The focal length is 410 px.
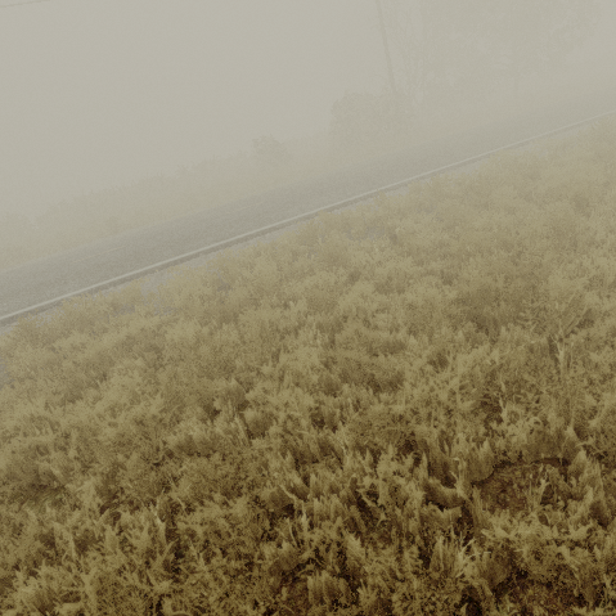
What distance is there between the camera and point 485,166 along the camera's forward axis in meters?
10.3

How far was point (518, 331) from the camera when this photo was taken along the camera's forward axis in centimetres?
415

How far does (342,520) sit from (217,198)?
19.6 metres

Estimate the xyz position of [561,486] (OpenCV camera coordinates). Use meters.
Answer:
(1.75, 1.23, 2.77)

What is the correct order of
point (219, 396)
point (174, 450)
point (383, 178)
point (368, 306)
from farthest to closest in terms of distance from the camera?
point (383, 178), point (368, 306), point (219, 396), point (174, 450)

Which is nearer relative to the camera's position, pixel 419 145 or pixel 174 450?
pixel 174 450

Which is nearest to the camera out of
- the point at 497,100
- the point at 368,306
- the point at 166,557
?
the point at 166,557

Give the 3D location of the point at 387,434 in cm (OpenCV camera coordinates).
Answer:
(70, 109, 354)

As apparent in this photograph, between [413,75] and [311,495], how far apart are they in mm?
29556

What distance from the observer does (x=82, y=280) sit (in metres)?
11.0

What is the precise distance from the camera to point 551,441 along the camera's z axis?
3105 millimetres

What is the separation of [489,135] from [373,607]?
60.3 feet

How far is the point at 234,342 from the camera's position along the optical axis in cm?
548

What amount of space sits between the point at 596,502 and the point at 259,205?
535 inches

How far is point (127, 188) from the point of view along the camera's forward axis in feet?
93.6

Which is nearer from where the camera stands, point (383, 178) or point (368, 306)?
point (368, 306)

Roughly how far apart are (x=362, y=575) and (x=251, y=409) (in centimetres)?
226

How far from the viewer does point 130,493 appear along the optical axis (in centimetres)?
373

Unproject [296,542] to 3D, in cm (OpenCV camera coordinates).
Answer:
(-8, 176, 313)

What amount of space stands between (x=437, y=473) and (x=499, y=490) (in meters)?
0.46

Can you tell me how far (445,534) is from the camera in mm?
2788

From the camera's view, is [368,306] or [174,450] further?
[368,306]

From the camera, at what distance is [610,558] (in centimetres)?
222
